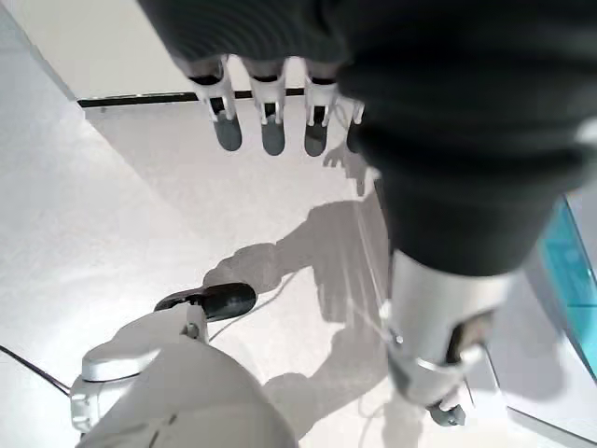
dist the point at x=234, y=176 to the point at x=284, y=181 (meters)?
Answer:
The distance is about 0.080 meters.
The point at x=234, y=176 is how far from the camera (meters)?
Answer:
That's 0.463 meters.
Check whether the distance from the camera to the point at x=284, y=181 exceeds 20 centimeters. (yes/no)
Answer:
Yes.
